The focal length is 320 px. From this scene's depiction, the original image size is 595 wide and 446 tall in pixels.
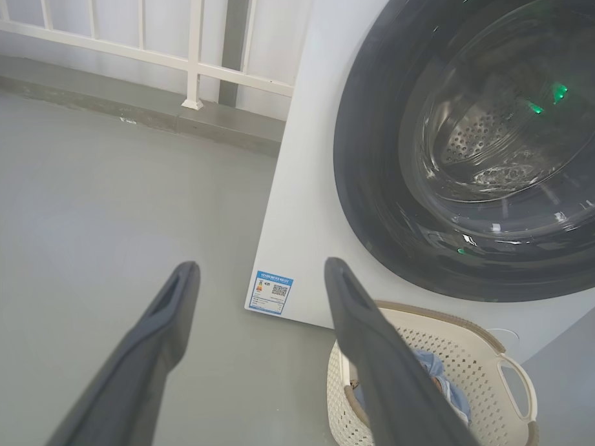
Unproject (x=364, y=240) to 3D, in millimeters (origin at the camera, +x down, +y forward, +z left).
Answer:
(24, 448, -89)

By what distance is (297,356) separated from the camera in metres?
0.584

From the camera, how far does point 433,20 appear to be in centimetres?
30.4

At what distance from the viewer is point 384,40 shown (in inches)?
12.15

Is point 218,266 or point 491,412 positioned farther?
point 218,266

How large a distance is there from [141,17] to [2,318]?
91.4 centimetres

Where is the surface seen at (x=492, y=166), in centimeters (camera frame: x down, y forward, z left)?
(-7.9, 46.9, -27.0)

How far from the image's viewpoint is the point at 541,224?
1.525 ft

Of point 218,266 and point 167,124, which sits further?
point 167,124

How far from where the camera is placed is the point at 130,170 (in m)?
0.880

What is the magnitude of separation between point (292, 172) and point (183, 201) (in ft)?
1.639

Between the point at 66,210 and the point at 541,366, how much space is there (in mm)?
1098

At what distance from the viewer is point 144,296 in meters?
0.587

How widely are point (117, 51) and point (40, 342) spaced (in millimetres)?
936

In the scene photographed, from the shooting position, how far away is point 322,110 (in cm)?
37.9

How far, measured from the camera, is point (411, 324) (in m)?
0.580

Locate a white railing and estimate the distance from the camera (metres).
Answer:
[193, 52], 0.987 metres

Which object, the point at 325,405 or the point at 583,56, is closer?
the point at 583,56
